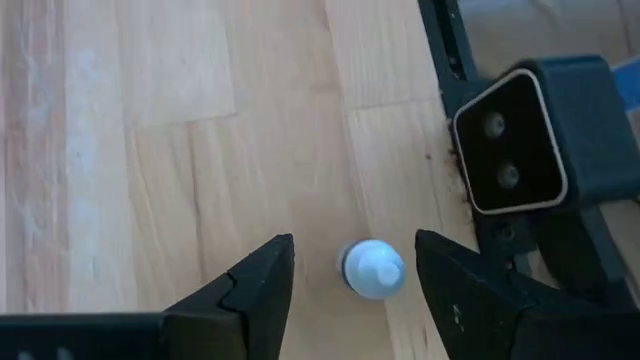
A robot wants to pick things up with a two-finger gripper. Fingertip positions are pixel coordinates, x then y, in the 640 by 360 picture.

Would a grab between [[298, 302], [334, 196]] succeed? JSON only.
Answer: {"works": false, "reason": "slips"}

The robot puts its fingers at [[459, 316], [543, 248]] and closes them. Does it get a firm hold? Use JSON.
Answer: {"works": false, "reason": "misses"}

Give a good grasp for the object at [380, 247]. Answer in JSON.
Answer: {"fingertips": [[340, 318], [378, 213]]}

